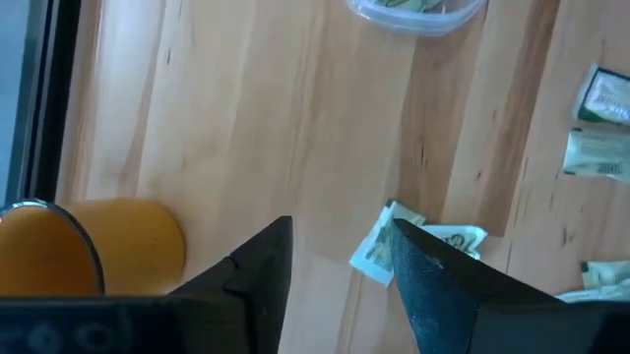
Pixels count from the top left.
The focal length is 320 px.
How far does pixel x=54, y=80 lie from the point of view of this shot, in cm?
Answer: 31.5 cm, roughly.
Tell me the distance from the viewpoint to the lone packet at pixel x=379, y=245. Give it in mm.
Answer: I'd say 248 mm.
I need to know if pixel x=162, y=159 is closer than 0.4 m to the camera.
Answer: yes
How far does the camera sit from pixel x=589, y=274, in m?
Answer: Pixel x=589, y=274 sits about 0.215 m away.
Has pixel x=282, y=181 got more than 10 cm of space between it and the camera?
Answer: yes
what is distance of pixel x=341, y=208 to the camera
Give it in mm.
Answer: Maybe 256 mm.
